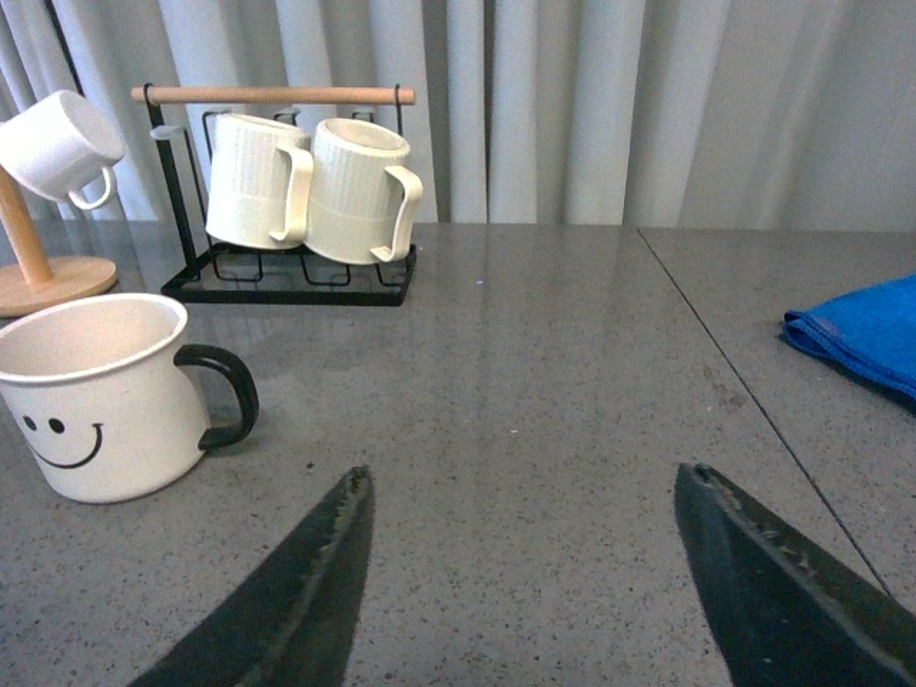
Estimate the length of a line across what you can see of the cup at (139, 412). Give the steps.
Real size ≈ 11.6 cm
Edge pixels: (83, 300), (174, 480)
Apparent size = √((174 - 83)² + (480 - 300)²) = 202 px
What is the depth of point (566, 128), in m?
0.71
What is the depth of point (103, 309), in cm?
32.8
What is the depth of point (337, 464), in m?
0.34
